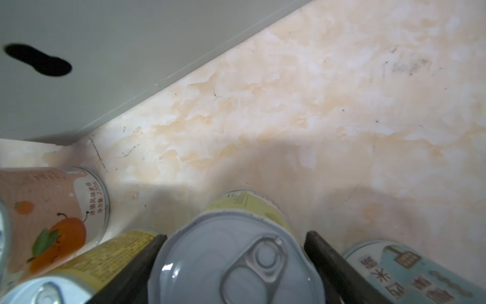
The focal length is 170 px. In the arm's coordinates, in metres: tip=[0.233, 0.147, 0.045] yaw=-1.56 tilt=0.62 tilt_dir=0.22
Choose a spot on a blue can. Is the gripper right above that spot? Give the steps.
Blue can: at (410, 279)
Spot straight below the gripper: (241, 221)
Offset right in the image ≈ 0.092 m
Offset up in the image ≈ -0.018 m
Image right, in the arm's axes = (cos(yaw), sin(yaw)) = (cos(-1.56), sin(-1.56)) = (0.011, -1.000)
Image up, in the arm's axes = (-sin(yaw), cos(yaw)) = (1.000, 0.011)
Move = offset right × image right + offset up × image up = 0.092 × (0.011, -1.000) + (-0.018) × (1.000, 0.011) = (-0.017, -0.092) m
Goal = tip + move = (0.233, 0.147) + (-0.017, -0.092) = (0.216, 0.055) m
Distance to move = √((-0.017)² + (-0.092)²) = 0.094 m
Lined up (within 0.02 m)? 0.094 ≥ 0.02, so no
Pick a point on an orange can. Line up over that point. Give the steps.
Orange can: at (54, 203)
Spot straight below the gripper: (241, 221)
Offset right in the image ≈ -0.117 m
Offset up in the image ≈ 0.017 m
Image right, in the arm's axes = (cos(yaw), sin(yaw)) = (cos(-1.56), sin(-1.56)) = (0.011, -1.000)
Image up, in the arm's axes = (-sin(yaw), cos(yaw)) = (1.000, 0.011)
Move = offset right × image right + offset up × image up = -0.117 × (0.011, -1.000) + 0.017 × (1.000, 0.011) = (0.016, 0.117) m
Goal = tip + move = (0.233, 0.147) + (0.016, 0.117) = (0.249, 0.264) m
Distance to move = √(0.016² + 0.117²) = 0.118 m
Lined up already (within 0.02 m)? 0.118 ≥ 0.02, so no
